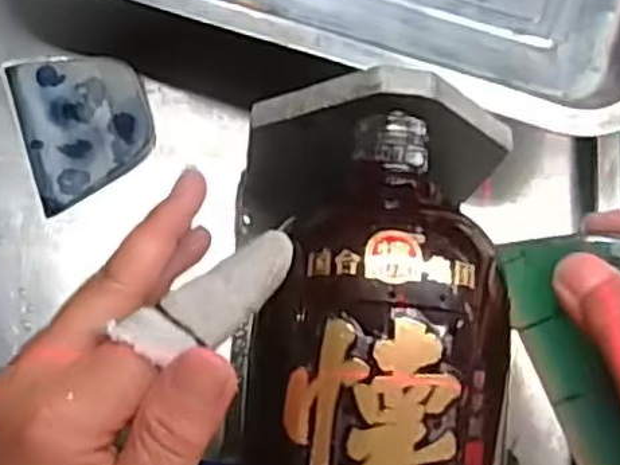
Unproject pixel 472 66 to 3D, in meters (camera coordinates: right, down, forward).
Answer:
(0.070, -0.072, 0.364)

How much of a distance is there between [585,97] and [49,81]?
0.817 ft

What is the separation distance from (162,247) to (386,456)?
9.8 centimetres

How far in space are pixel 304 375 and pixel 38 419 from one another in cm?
7.8

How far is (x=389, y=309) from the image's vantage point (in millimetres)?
242

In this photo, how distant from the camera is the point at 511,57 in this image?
36.9cm

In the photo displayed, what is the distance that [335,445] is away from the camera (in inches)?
9.45

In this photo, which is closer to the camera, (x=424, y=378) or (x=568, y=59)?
(x=424, y=378)

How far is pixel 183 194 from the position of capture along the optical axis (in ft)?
0.910

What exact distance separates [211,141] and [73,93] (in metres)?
0.071

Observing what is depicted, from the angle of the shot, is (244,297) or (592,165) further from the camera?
(592,165)

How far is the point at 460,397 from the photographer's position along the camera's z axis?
0.245 m

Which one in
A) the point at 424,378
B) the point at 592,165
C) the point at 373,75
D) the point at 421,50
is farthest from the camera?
the point at 592,165

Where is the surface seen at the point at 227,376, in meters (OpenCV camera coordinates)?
(-0.023, 0.040, 0.227)

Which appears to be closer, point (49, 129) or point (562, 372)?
point (562, 372)

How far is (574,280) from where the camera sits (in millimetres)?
277

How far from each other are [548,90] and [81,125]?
21.5 cm

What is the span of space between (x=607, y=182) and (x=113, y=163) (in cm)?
23.5

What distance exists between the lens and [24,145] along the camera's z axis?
392 millimetres

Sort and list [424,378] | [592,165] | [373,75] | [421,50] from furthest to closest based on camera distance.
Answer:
[592,165]
[421,50]
[373,75]
[424,378]

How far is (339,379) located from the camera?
0.241 meters

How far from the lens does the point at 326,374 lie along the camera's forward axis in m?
0.243

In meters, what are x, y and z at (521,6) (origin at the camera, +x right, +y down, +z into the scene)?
(0.094, -0.101, 0.376)
